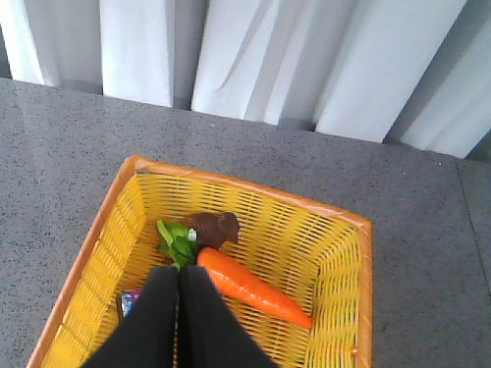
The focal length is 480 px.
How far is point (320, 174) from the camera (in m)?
0.652
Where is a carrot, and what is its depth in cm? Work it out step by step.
Pixel: (236, 283)
Edge pixels: (199, 256), (301, 326)
Size in the image = √((301 − 199)² + (326 − 256)²) = 124 px
Physical size ≈ 12.9 cm
Depth = focal length × physical size / size in the image = 480 × 12.9 / 124 = 49.9 cm
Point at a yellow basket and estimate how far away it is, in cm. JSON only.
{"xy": [308, 246], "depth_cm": 55.6}
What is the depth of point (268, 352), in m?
0.494
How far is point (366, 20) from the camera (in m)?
0.542
